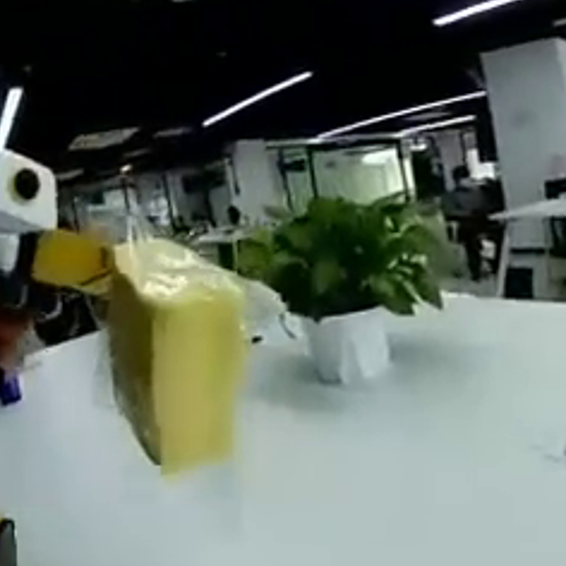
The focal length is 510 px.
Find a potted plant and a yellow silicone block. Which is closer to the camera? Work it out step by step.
Potted plant: at (348, 262), depth ~ 80.7 cm
Yellow silicone block: at (178, 310), depth ~ 18.5 cm
Depths: 18.5 < 80.7
Closer to the camera: yellow silicone block
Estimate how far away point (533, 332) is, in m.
1.013
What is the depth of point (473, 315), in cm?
122.8
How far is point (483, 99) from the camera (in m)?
5.282
